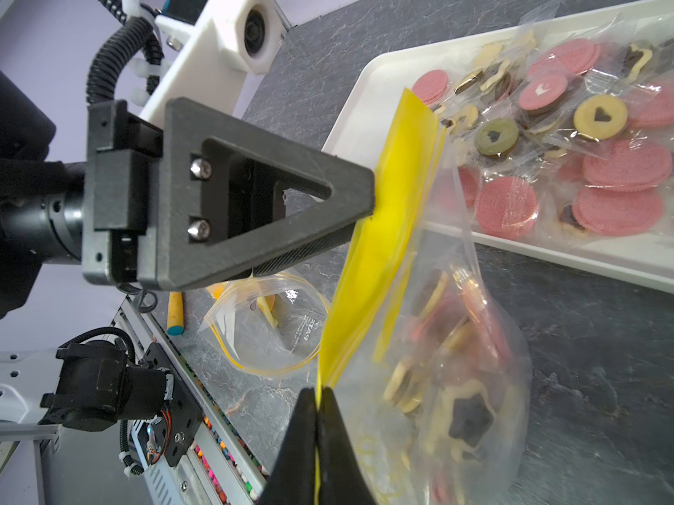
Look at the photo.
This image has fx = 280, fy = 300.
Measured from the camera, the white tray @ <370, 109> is 407 mm away.
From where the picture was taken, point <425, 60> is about 383 mm away.
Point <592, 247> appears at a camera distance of 224 mm.
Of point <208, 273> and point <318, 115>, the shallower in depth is point <208, 273>.
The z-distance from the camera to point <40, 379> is 283 mm.
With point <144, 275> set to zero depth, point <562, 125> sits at 136 mm.
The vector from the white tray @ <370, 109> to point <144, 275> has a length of 390 mm.
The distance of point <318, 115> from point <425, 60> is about 181 mm.
